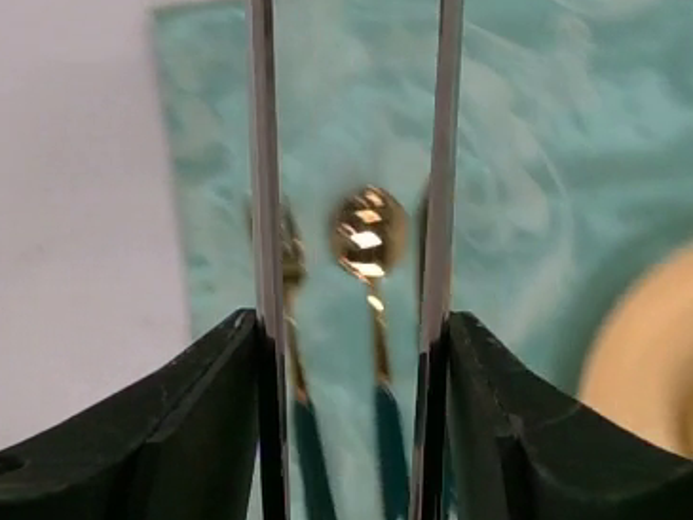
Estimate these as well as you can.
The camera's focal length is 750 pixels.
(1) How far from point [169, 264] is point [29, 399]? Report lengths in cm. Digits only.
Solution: 10.3
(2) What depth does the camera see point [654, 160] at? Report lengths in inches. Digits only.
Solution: 15.0
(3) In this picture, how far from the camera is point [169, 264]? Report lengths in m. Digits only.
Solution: 0.394
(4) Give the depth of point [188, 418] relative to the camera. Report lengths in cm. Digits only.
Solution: 9.2
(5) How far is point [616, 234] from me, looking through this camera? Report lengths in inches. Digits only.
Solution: 15.0
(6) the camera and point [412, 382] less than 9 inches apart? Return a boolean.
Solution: false
